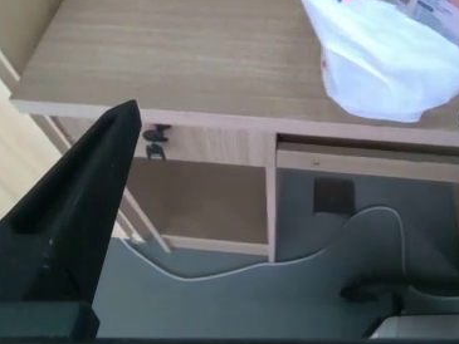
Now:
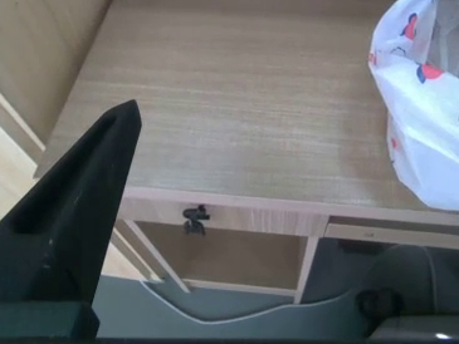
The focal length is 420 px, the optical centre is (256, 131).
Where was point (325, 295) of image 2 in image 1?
[298, 254]
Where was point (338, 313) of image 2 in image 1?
[311, 270]
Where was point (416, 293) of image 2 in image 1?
[385, 251]
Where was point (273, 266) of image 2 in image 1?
[248, 224]
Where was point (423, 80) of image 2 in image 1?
[340, 0]
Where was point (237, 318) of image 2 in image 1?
[214, 275]
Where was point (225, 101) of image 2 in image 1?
[183, 37]
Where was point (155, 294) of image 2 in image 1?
[137, 253]
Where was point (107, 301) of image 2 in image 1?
hidden
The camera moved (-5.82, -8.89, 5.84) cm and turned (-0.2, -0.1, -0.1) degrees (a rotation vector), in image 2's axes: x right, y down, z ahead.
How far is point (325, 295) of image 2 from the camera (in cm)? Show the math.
In image 1: (298, 254)
Lens distortion: small
Without the rotation = (298, 254) rotated by (0.2, 0.1, 0.1) degrees = (298, 253)
Disparity in y = 253 - 295 = -42 px
Pixels from centre = 253 - 131 = 122 px
Depth = (focal length × move down - pixels from centre × move ahead) / disparity = (420 × (-8.89) - 122 × 5.84) / (-42) = (-3733.8 - 712.48) / (-42) = -4446.28 / (-42) = 105.9 cm
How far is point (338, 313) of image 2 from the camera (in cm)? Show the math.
In image 1: (311, 270)
Lens distortion: small
Without the rotation = (311, 270) rotated by (0.2, 0.1, 0.1) degrees = (311, 269)
Disparity in y = 269 - 313 = -44 px
Pixels from centre = 269 - 131 = 138 px
Depth = (focal length × move down - pixels from centre × move ahead) / disparity = (420 × (-8.89) - 138 × 5.84) / (-44) = (-3733.8 - 805.92) / (-44) = -4539.72 / (-44) = 103.2 cm
